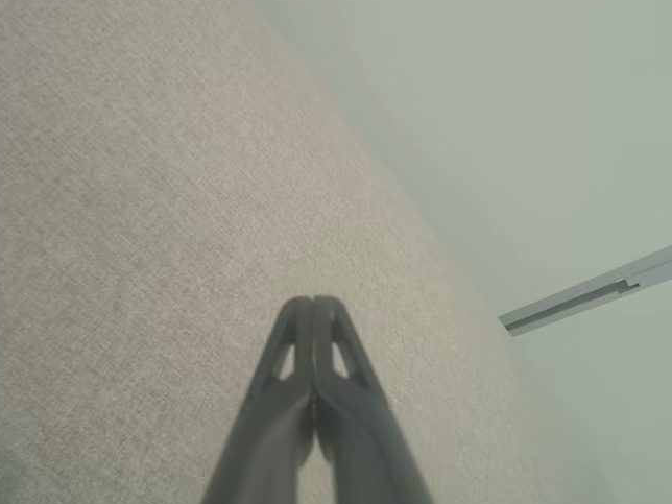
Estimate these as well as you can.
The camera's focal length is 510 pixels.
In terms of distance from the camera, does the point at x=91, y=193 exceed the point at x=111, y=52? (Y/N)

N

How far away from the viewer does the point at x=177, y=350 sit, in cm?

About 19.9 cm

please estimate depth for the point at x=70, y=351
Use cm.

About 16.6 cm

How far is the point at x=177, y=350 away from the point at x=111, y=52, in cm?

About 14.8 cm

Do you think the point at x=58, y=445 or the point at x=487, y=113 is closer to the camera?

The point at x=58, y=445

The point at x=542, y=253 is less than 170 cm from camera, true? (Y/N)

Y

